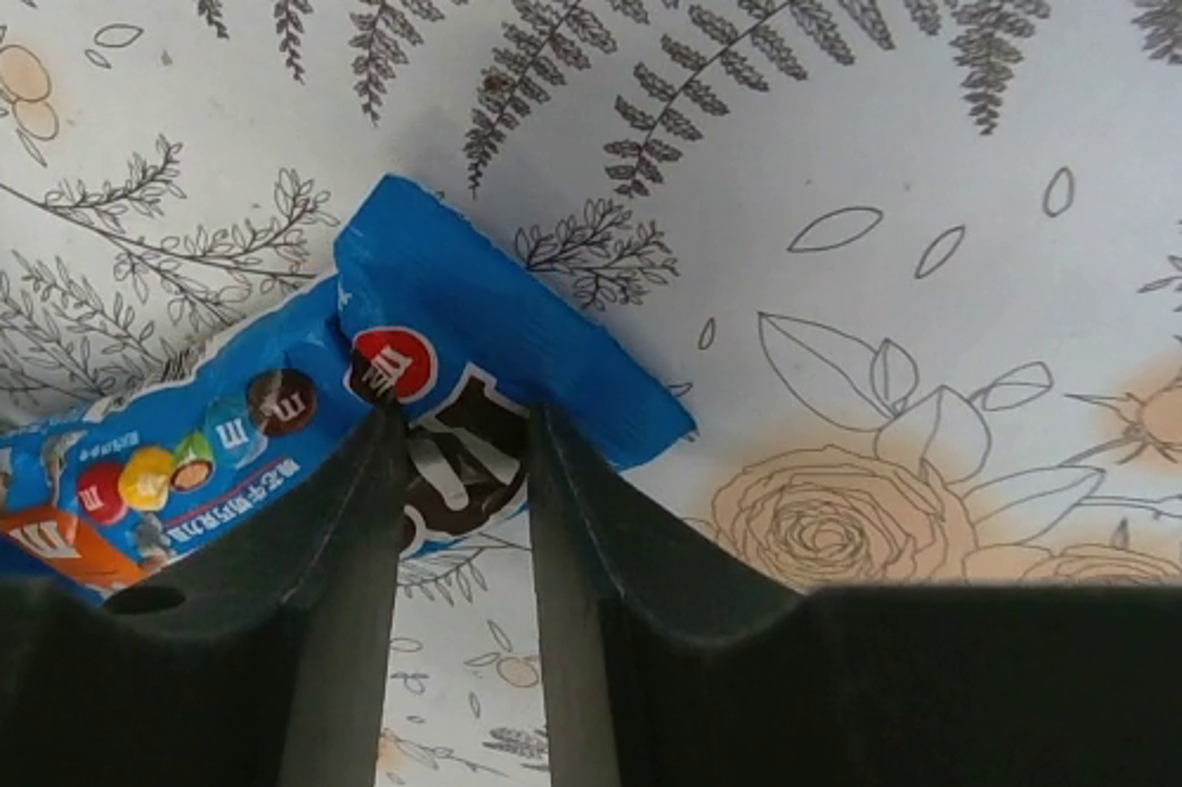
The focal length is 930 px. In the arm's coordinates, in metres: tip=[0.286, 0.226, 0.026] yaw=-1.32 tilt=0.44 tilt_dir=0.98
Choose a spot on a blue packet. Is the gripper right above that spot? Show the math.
Blue packet: pixel (429, 322)
Where the gripper would land: (465, 422)
Gap right in the image ≈ -0.004 m
Gap up in the image ≈ 0.023 m
Image right, in the arm's axes = (cos(yaw), sin(yaw)) = (cos(-1.32), sin(-1.32)) = (0.248, -0.969)
Image up, in the arm's axes = (-sin(yaw), cos(yaw)) = (0.969, 0.248)
Move = gap right * image right + gap up * image up = -0.004 * (0.248, -0.969) + 0.023 * (0.969, 0.248) = (0.021, 0.010) m
Target = tip + move = (0.286, 0.226) + (0.021, 0.010) = (0.307, 0.236) m
Distance to move = sqrt(0.021^2 + 0.010^2) = 0.023 m
Lined up (within 0.02 m)? 0.023 >= 0.02, so no
